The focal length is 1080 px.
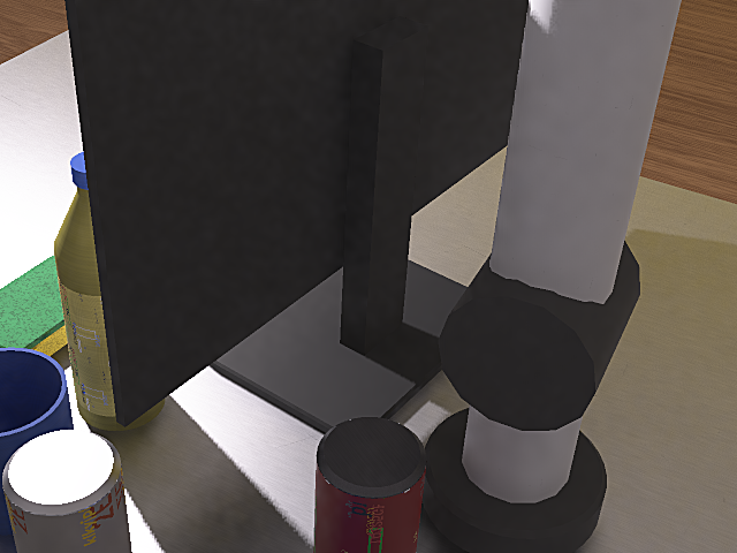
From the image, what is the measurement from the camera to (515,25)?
3.060ft

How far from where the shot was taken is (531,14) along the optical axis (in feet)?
1.817

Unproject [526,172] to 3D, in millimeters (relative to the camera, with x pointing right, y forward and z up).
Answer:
(87, 591, 57)

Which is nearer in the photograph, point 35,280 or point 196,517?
point 196,517

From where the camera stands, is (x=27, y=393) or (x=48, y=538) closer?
(x=48, y=538)

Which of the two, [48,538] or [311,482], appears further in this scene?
[311,482]

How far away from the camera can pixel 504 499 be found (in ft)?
2.396

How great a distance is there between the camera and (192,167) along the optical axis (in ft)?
2.131

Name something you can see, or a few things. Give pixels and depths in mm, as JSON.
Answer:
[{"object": "monitor", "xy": [282, 187], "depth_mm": 737}]

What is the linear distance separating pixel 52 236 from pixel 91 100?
48.0 cm

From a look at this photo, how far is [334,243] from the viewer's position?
82.5cm

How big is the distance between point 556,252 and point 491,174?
0.547 m

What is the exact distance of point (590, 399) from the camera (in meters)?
0.630

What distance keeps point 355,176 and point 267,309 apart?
11.6cm

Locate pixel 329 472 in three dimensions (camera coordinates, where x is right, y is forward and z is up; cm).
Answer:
(-2.2, 62.9, -11.4)

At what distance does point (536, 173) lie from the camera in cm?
58.7

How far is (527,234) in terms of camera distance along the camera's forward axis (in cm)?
61.0

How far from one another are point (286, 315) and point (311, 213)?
16.3cm
